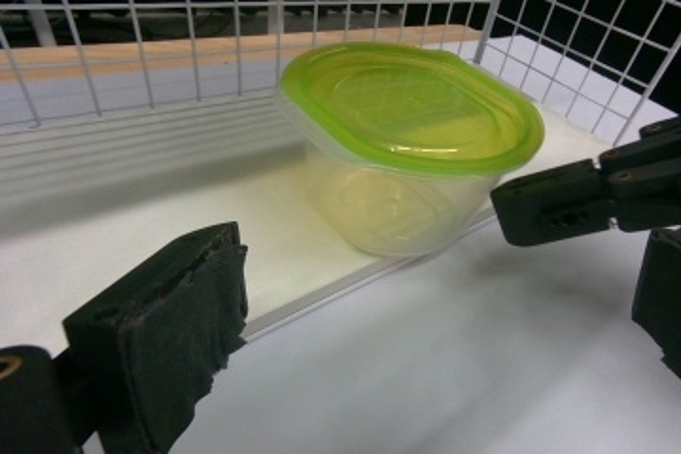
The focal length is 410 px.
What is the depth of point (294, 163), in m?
0.22
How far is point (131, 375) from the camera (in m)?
0.06
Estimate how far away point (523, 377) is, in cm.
17.2
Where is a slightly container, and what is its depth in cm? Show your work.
Position in the image: (419, 127)
Opposite edges: (311, 51), (478, 208)
Size in pixels = √((478 - 311)² + (208 - 51)²) = 229 px
Real size ≈ 10.0 cm
Depth = focal length · real size / size in pixels = 410 · 10.0 / 229 = 17.9 cm
